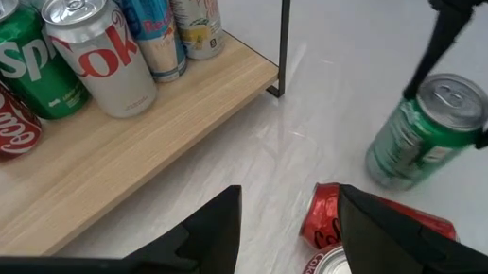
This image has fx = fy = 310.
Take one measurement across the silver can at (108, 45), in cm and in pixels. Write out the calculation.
True span ≈ 6.1 cm
Edge pixels: (75, 71), (129, 30)
Apparent span = √((129 - 75)² + (71 - 30)²) = 68 px
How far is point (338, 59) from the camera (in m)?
0.437
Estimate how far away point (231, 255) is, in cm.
8.4
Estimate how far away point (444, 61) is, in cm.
42.2
